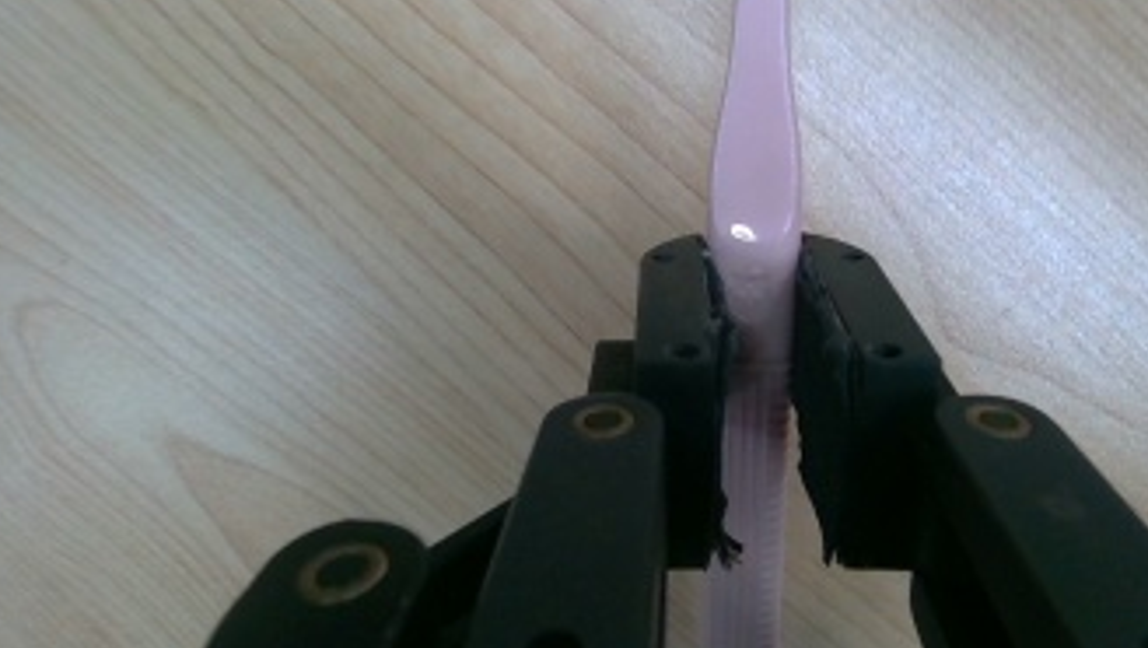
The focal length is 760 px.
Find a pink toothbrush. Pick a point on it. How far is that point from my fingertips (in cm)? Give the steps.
Where the fingertips would meet: pixel (744, 299), depth ≈ 11.2 cm
Pink toothbrush: pixel (757, 166), depth ≈ 9.9 cm
Forward = object depth - fingertip depth = 9.9 - 11.2 = -1.3 cm
Right of the fingertips ≈ 0.1 cm
Down from the fingertips ≈ -1.8 cm
Total distance = sqrt(forward^2 + right^2 + down^2) = sqrt((-1.3)^2 + 0.1^2 + (-1.8)^2) = 2.2 cm
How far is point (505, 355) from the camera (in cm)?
15.2
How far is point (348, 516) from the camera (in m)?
0.156
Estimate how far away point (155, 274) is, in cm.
15.7
